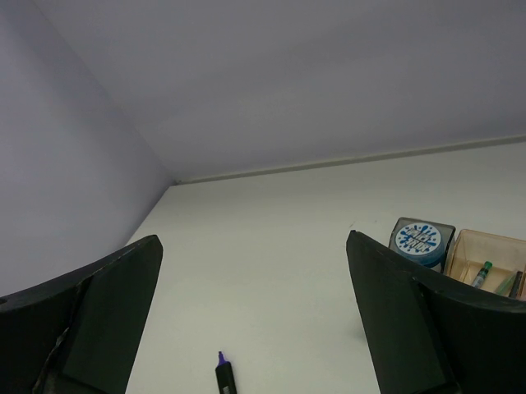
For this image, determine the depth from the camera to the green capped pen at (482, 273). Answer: 40.7 centimeters.
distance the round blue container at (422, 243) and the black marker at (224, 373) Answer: 34.2 centimeters.
